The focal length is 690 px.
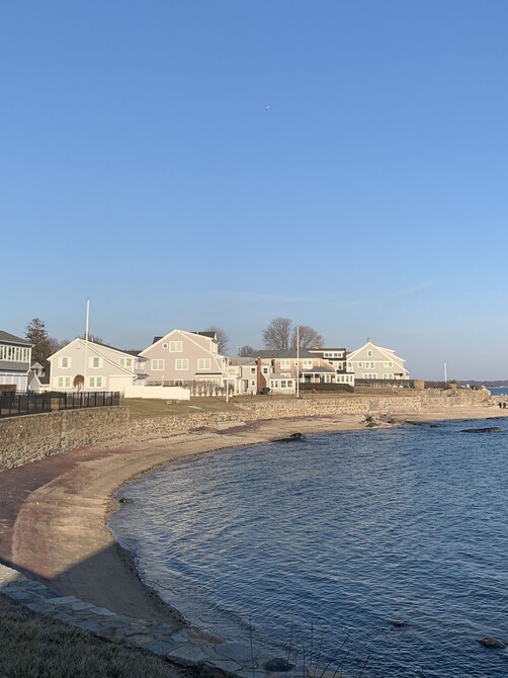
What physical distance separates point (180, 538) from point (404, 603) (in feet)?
37.5

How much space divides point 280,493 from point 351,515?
22.5ft

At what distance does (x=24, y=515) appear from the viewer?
29712 millimetres

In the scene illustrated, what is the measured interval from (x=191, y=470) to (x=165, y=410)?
78.3ft

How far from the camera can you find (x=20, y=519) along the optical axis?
1136 inches

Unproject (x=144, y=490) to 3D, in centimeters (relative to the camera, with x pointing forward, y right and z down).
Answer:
(4162, -637, 879)

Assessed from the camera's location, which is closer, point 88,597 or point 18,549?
point 88,597

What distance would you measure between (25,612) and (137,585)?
31.4 feet

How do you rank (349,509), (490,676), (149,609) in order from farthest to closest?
(349,509)
(149,609)
(490,676)

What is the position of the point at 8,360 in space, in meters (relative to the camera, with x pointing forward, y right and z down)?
(78.40, -27.17, 2.34)

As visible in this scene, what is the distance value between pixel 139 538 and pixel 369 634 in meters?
13.3

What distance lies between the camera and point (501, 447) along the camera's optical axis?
238 ft

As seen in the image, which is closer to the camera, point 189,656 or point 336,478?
point 189,656

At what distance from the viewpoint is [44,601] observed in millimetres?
14449

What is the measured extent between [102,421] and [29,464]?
47.1 feet

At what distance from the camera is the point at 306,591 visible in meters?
22.6

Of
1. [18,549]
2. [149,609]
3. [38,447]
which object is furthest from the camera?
[38,447]

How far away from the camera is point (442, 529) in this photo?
32221 millimetres

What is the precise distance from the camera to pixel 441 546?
28.6 metres

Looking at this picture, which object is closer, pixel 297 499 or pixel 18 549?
pixel 18 549

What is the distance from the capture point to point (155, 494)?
40328mm

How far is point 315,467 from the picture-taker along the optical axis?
53.9 m

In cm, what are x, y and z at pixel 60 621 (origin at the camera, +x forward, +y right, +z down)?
(1321, -350, 511)
